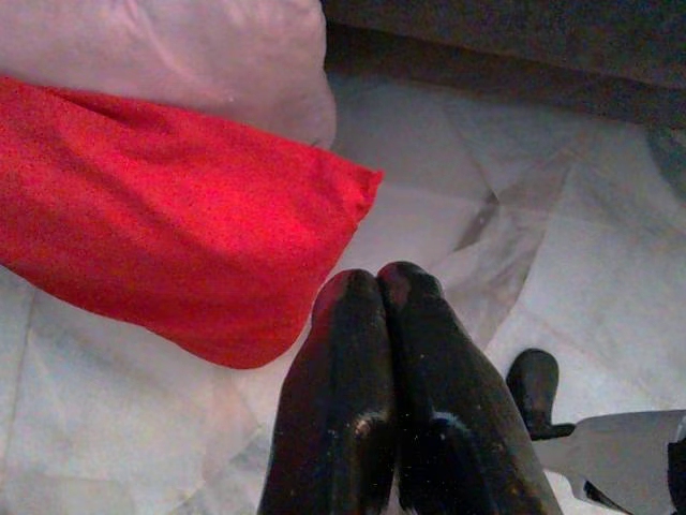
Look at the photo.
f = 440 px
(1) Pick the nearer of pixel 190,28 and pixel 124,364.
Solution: pixel 190,28
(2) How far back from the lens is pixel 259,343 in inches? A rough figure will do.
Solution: 19
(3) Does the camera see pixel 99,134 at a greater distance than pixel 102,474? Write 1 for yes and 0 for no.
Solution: 0
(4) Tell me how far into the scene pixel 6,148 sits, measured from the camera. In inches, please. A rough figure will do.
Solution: 13
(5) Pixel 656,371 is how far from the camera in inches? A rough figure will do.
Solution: 26
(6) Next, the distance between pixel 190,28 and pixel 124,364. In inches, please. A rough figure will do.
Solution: 19
